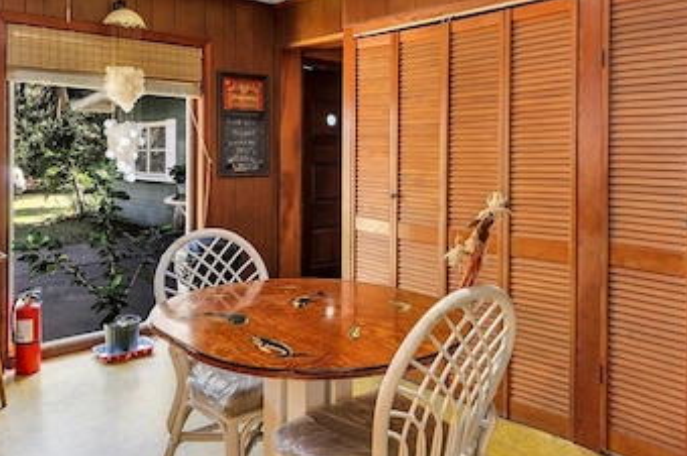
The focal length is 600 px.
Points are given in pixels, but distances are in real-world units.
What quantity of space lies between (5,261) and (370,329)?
2543 millimetres

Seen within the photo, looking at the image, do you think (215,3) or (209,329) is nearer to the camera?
(209,329)

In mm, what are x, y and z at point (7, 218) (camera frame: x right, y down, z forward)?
(-1987, -74, 3657)

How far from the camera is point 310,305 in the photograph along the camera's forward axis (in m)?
2.32

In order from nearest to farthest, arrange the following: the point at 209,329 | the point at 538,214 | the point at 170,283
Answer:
the point at 209,329, the point at 538,214, the point at 170,283

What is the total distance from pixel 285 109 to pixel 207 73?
2.32ft

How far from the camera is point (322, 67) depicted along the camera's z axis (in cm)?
502

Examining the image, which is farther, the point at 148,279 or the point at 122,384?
the point at 148,279

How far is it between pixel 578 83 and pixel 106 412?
2800mm

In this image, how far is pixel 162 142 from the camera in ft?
22.0

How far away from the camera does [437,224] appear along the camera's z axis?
131 inches

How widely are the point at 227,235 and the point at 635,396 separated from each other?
1.91m

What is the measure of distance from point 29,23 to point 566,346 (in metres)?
3.51

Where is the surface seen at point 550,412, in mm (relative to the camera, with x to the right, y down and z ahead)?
(980, 853, 2928)

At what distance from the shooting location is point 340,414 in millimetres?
1989

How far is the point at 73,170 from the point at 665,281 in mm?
5181

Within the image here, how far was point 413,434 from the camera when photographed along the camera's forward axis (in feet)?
6.42

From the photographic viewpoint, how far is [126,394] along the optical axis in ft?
11.2

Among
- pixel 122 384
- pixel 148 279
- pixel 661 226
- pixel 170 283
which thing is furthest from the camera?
pixel 148 279

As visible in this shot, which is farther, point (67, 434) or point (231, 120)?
point (231, 120)

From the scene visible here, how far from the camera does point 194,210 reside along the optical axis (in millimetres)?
4533

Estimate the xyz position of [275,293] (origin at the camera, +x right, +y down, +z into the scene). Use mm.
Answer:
(-273, 255, 2522)

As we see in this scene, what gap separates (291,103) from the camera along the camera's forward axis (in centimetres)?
477
